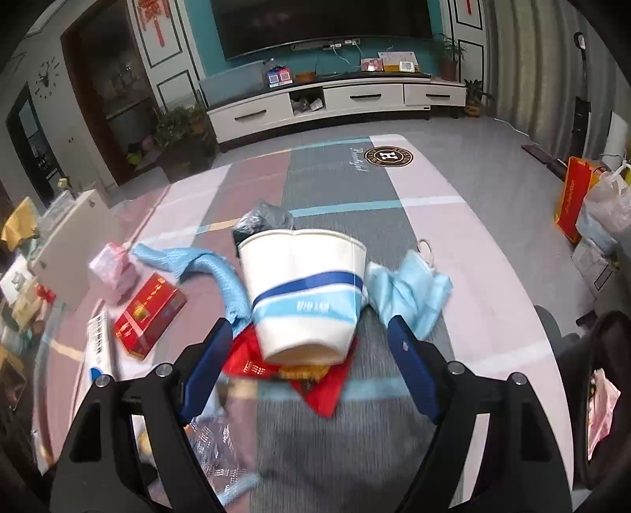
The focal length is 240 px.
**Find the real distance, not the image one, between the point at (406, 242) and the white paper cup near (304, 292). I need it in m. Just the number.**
0.149

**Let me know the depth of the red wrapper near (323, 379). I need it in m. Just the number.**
0.153

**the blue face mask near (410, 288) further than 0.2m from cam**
nope

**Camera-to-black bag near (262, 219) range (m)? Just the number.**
0.234

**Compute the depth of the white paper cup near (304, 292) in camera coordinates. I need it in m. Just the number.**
0.143

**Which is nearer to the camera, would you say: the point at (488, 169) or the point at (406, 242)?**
point at (406, 242)

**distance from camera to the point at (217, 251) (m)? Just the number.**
0.284

